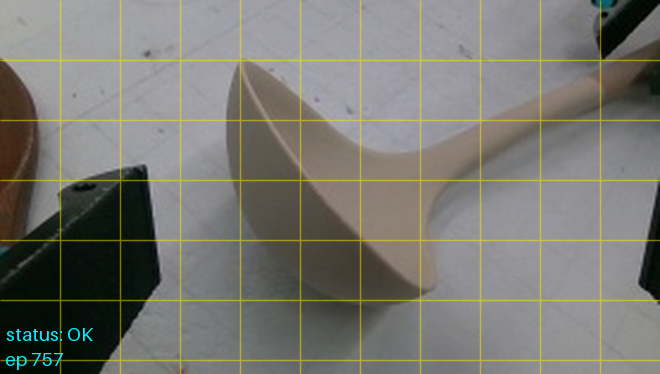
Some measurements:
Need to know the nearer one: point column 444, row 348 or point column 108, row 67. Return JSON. {"answer": "point column 444, row 348"}
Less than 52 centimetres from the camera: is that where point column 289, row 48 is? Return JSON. {"answer": true}
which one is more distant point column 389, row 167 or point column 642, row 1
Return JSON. {"answer": "point column 642, row 1"}
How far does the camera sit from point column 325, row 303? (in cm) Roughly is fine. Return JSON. {"answer_cm": 17}
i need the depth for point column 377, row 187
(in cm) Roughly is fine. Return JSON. {"answer_cm": 18}
